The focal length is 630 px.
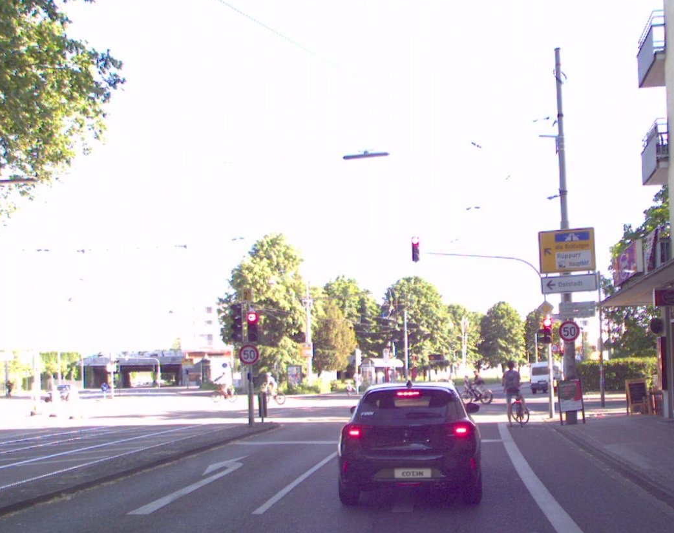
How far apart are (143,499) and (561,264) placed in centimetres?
1300

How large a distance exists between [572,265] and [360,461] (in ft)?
39.7

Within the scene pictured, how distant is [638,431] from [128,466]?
1000 cm

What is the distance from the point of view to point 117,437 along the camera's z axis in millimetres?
17248

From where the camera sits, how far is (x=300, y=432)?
1673 cm

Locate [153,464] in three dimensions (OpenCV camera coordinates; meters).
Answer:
(-3.07, 3.36, 10.78)

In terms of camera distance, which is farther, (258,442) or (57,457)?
(258,442)

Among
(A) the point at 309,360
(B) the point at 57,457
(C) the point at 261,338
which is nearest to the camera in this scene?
(B) the point at 57,457

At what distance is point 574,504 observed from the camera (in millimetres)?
6597

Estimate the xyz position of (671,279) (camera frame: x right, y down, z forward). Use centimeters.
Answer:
(722, 26, 1279)

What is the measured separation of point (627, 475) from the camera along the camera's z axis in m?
8.10

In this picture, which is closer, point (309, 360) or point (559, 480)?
point (559, 480)

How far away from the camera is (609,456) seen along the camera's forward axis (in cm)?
925

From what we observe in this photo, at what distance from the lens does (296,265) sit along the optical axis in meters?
61.4

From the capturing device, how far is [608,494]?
706 cm

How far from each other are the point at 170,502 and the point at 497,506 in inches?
155

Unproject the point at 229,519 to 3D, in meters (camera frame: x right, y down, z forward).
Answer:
(-1.13, 2.69, 6.61)

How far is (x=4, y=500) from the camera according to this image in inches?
301

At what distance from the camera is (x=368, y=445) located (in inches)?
269

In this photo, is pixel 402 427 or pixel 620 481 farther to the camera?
pixel 620 481

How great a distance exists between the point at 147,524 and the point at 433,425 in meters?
3.19

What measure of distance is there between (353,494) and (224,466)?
4.31 meters

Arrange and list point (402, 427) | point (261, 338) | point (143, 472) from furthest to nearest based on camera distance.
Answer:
1. point (261, 338)
2. point (143, 472)
3. point (402, 427)
